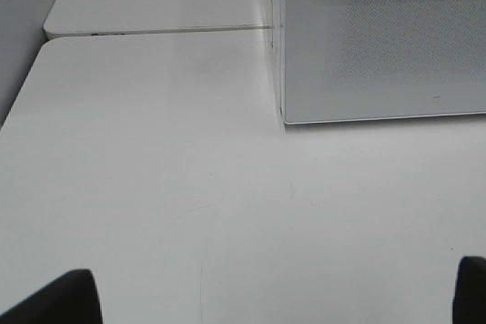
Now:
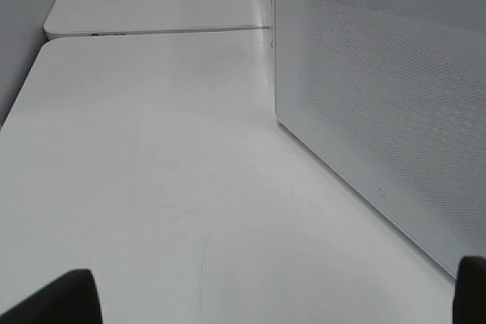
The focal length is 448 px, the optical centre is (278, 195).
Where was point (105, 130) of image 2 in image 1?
[104, 130]
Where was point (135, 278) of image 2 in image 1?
[135, 279]
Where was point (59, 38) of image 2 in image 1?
[59, 38]
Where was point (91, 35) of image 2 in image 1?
[91, 34]
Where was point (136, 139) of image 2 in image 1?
[135, 139]
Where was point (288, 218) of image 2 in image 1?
[288, 219]
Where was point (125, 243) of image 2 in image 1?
[125, 244]
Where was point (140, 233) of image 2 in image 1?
[140, 234]
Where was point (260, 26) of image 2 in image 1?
[260, 26]
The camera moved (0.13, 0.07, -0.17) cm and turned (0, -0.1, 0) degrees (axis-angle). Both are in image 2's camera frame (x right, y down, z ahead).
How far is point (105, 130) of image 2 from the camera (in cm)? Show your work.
In image 1: (104, 130)
Lens distortion: small
With the camera's turn undone = (104, 130) rotated by (0, 0.1, 0) degrees = (105, 130)
Disparity in x = 105 - 105 = 0 px, too small to triangulate
Estimated depth: about 54.3 cm
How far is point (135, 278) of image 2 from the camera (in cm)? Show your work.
In image 1: (135, 279)
Lens distortion: small
With the camera's turn undone = (135, 279) rotated by (0, 0.1, 0) degrees = (136, 279)
Disparity in x = 136 - 135 = 1 px, too small to triangulate
Estimated depth: about 40.9 cm
